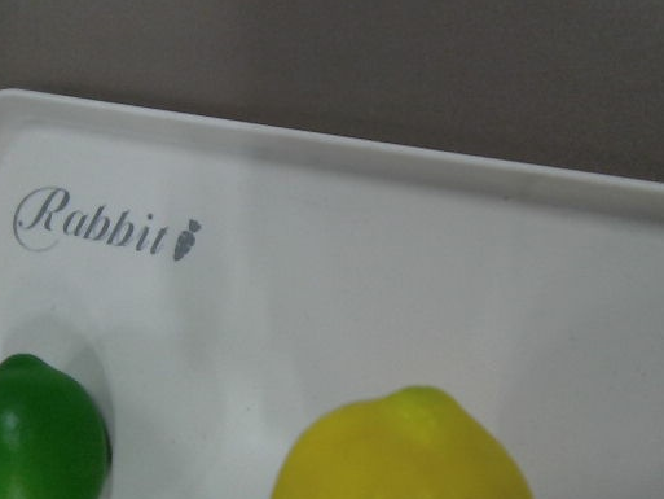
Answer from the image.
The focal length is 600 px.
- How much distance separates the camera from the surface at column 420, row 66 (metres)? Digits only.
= 0.201
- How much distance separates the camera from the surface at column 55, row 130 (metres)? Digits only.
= 0.249
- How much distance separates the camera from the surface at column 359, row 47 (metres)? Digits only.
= 0.207
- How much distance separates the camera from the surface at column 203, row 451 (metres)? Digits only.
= 0.224
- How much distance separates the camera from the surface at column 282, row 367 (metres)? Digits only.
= 0.215
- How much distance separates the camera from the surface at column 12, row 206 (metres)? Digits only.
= 0.256
